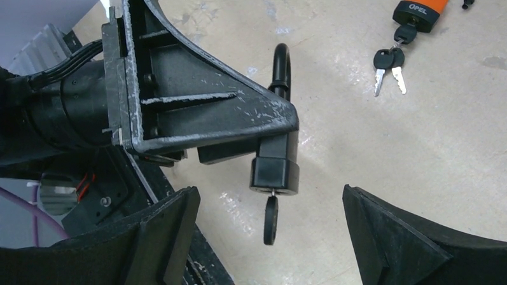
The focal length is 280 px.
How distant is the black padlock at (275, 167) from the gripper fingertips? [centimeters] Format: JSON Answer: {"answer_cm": 1.0}
